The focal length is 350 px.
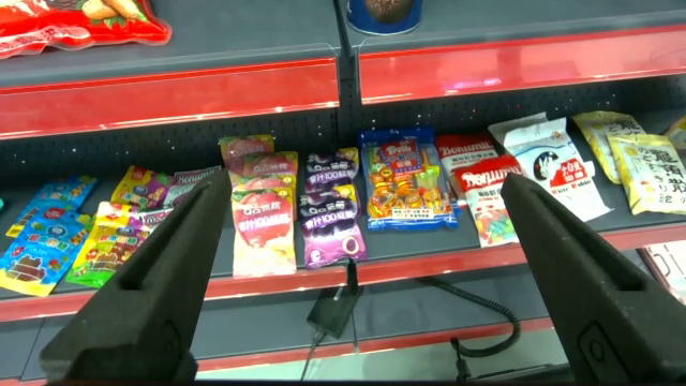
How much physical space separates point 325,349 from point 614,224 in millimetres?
707

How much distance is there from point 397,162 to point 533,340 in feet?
2.34

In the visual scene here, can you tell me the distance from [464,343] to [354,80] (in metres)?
0.92

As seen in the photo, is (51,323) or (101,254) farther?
(51,323)

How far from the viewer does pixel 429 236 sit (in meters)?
0.64

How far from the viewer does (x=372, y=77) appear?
0.956ft

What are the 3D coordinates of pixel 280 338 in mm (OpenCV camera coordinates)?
(-162, 356, 909)

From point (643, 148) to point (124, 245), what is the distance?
1.05 meters

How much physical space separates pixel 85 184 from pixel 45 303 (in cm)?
23.8

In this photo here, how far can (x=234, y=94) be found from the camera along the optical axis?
29.2cm

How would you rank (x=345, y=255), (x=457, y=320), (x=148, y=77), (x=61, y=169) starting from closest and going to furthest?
(x=148, y=77)
(x=345, y=255)
(x=61, y=169)
(x=457, y=320)

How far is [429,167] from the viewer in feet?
2.27

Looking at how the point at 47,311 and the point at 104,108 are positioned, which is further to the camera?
the point at 47,311

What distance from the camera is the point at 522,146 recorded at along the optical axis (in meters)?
0.69

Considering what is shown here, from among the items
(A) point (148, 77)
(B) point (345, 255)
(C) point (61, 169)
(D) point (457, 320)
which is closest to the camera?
(A) point (148, 77)

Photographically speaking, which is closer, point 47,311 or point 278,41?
point 278,41

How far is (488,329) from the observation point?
3.144ft

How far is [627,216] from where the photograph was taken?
2.173 feet

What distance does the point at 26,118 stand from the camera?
0.30 m

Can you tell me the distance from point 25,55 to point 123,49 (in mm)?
85

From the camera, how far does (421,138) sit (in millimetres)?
732

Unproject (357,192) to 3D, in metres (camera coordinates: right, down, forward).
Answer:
(0.028, -0.015, 0.686)

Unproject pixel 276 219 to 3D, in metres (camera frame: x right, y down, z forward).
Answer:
(-0.121, 0.034, 0.639)
